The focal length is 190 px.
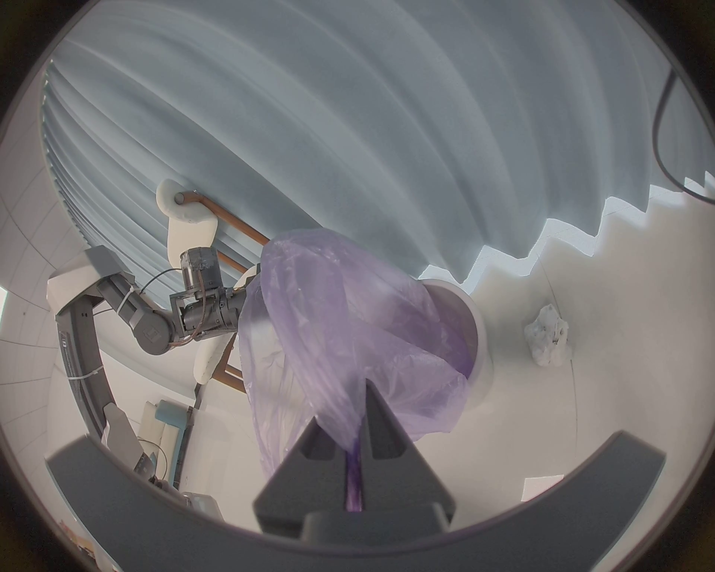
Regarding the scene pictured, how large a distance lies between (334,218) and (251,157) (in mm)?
231

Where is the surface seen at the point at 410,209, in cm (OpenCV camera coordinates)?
(10.4, -15.3, 36.1)

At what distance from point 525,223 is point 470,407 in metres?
0.413

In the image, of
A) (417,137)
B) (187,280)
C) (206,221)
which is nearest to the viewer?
(187,280)

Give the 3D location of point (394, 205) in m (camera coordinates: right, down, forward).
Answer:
(0.081, -0.180, 0.409)

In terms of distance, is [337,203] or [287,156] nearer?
[287,156]

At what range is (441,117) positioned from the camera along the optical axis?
9.59 inches

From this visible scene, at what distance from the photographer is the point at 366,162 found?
1.053 ft

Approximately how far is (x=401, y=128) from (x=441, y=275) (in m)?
0.431

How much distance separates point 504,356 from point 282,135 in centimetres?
67.2

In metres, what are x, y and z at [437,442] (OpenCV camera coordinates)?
(0.173, 0.338, 0.328)

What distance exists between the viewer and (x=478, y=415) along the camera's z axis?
31.5 centimetres

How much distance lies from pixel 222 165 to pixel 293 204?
0.228 metres

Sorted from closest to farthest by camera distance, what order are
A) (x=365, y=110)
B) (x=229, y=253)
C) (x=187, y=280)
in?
(x=187, y=280)
(x=365, y=110)
(x=229, y=253)

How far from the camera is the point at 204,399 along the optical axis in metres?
2.167

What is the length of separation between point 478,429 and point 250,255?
0.892m

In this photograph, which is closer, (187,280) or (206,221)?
(187,280)

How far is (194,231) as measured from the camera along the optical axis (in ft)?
1.777

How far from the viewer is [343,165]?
1.267ft

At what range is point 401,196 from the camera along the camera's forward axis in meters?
0.338

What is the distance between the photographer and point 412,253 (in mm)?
564

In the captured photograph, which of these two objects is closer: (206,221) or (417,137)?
(417,137)

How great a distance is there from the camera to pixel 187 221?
347 millimetres
